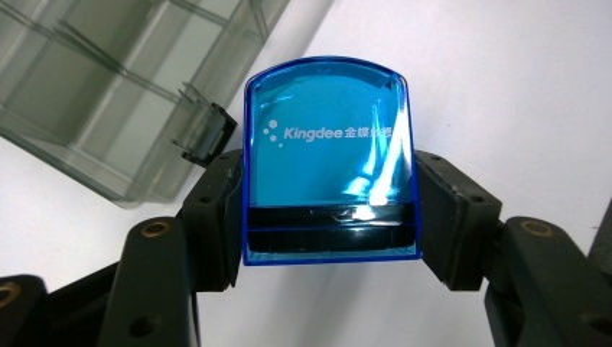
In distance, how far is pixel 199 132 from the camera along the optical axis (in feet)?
0.418

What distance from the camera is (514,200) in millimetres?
146

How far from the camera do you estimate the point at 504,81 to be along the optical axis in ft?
0.507

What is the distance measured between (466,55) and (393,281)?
0.118 m

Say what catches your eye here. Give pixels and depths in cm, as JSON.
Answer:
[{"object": "blue stamp", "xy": [331, 164], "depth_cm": 8.3}]

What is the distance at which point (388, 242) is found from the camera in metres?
0.081

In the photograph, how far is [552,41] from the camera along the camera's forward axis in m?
0.156

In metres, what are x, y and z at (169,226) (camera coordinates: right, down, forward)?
(-0.029, 0.012, 0.068)

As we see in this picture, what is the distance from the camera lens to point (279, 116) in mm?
84

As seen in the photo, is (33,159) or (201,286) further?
(33,159)

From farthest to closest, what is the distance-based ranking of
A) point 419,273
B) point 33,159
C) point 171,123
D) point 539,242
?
point 33,159 > point 419,273 > point 171,123 > point 539,242

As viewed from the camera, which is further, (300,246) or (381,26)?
(381,26)

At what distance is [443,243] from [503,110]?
0.361 feet

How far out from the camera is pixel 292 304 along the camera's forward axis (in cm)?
14.5

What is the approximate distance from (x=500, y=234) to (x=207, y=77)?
11.3 centimetres

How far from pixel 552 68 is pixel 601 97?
0.026 m

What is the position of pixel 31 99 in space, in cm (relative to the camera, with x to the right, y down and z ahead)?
(-11.5, -3.1, 13.1)

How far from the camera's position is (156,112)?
162 millimetres
